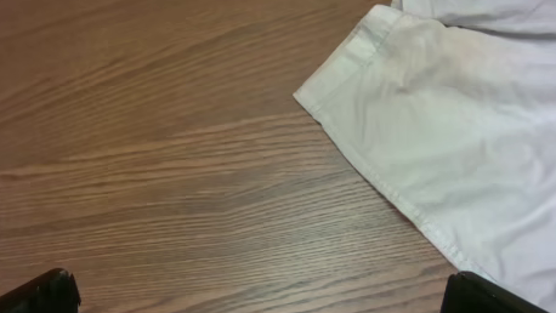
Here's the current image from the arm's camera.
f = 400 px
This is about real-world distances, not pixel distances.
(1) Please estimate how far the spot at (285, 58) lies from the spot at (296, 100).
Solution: Roughly 5.4 cm in a straight line.
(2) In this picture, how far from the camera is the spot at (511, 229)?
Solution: Its depth is about 31.2 cm.
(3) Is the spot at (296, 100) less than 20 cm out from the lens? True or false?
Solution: False.
